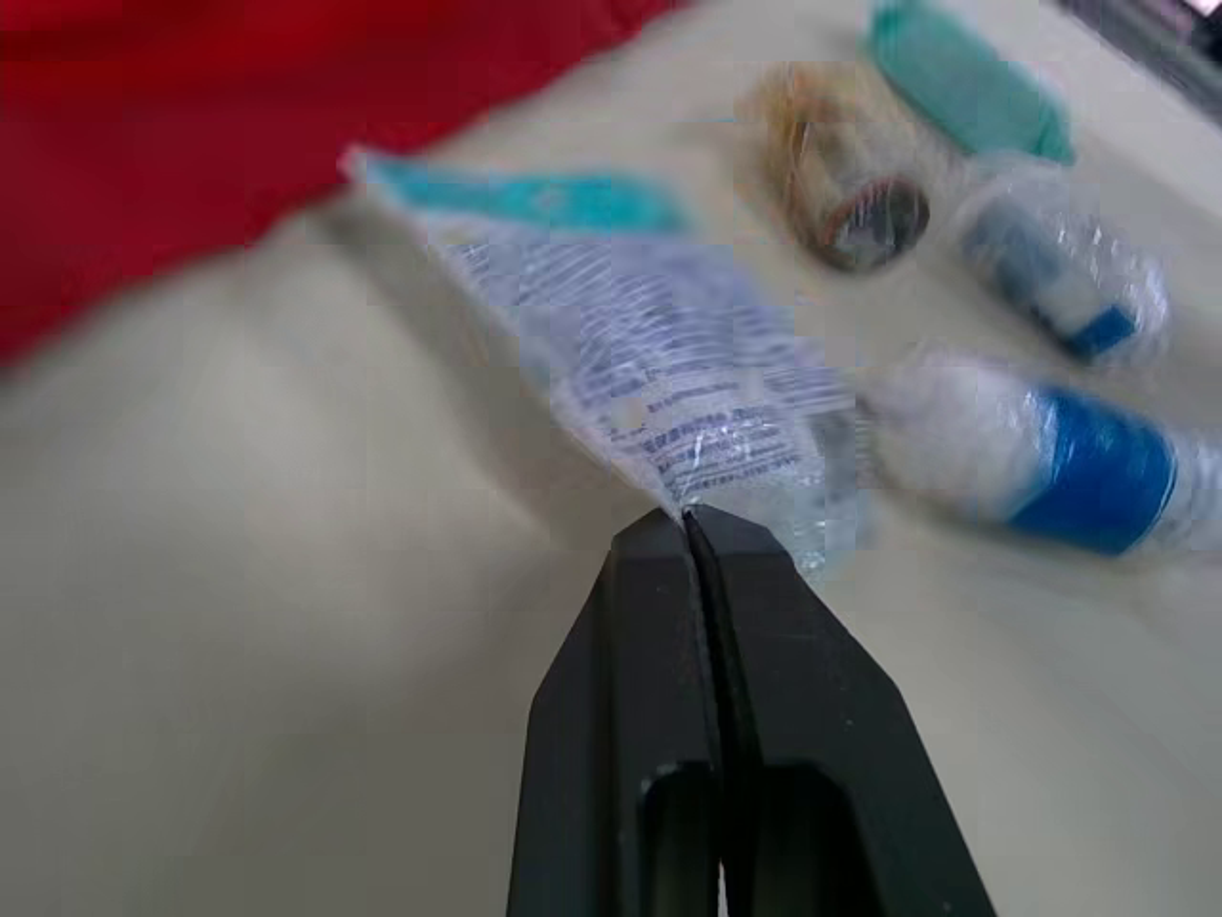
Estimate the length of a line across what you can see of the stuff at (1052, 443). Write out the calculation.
Actual size ≈ 3.3 cm
Edges: (1023, 530), (1070, 391)
Size in the image = √((1070 − 1023)² + (530 − 391)²) = 147 px
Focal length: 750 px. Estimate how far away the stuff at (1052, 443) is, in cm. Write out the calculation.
Distance from the camera = focal length × actual size / size in the image = 750 × 3.3 / 147 = 16.8 cm
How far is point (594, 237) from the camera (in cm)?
13.6
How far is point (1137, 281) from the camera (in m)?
0.223
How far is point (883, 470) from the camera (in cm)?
15.9
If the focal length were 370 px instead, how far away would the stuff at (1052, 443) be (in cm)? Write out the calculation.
Distance from the camera = focal length × actual size / size in the image = 370 × 3.3 / 147 = 8.3 cm
